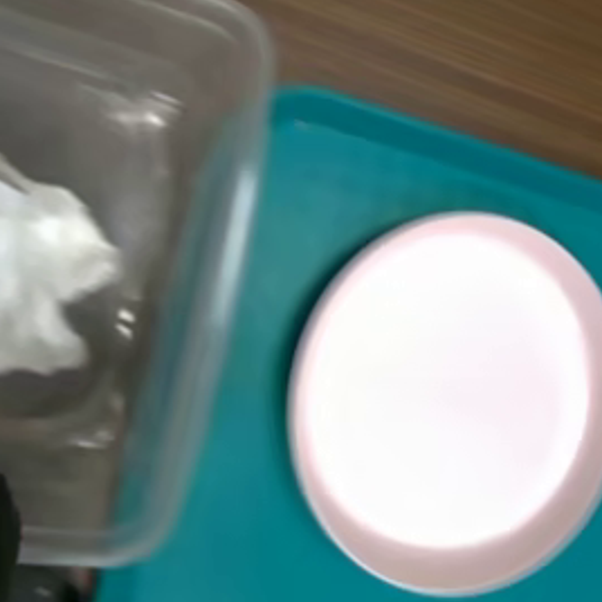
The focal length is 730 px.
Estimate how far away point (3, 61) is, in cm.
30.5
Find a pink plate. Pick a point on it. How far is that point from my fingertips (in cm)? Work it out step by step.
Where the fingertips would meet: at (359, 510), depth ≈ 9.5 cm
Pink plate: at (459, 374), depth ≈ 38.3 cm
Ahead = object depth − fingertip depth = 38.3 − 9.5 = 28.8 cm
Right of the fingertips ≈ 4.9 cm
Down from the fingertips ≈ 3.0 cm
Total distance = √(ahead² + right² + down²) = √(28.8² + 4.9² + 3.0²) = 29.4 cm
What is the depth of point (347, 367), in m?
0.36
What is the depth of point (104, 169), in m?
0.32
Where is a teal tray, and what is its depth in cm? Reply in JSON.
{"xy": [248, 589], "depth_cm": 33.9}
